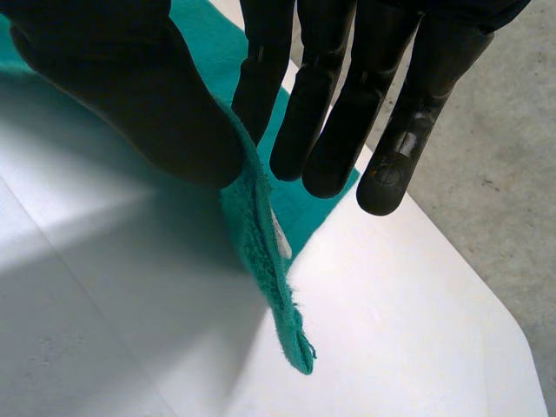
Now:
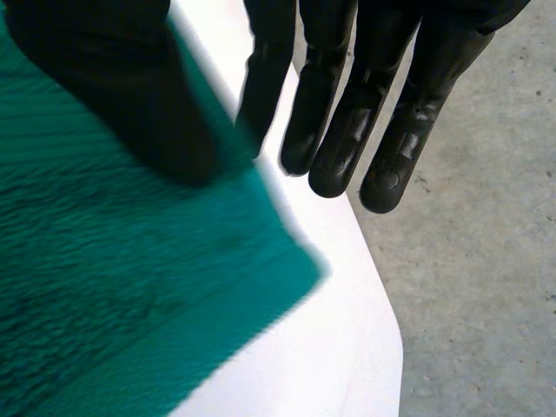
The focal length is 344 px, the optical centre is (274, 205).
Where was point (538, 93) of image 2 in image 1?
out of view
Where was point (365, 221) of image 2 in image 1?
[448, 230]
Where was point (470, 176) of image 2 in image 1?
[532, 167]
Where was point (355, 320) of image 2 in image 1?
[471, 314]
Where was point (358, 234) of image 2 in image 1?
[446, 244]
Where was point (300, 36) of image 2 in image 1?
hidden
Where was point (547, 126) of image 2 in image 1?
out of view
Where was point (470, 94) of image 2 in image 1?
[505, 101]
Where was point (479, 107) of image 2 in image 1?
[518, 109]
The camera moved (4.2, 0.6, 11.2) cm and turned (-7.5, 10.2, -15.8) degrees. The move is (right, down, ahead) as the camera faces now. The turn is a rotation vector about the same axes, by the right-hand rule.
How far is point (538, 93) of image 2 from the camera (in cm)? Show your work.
In image 1: out of view, so can't triangulate
Estimated depth ≈ 40.1 cm
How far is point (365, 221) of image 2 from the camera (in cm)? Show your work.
In image 1: (448, 230)
Lens distortion: small
Without the rotation = (448, 230) rotated by (7.5, -10.2, 15.8) degrees = (370, 220)
Shift in x = 370 - 365 = 5 px, too small to triangulate
Estimated depth ≈ 52.4 cm
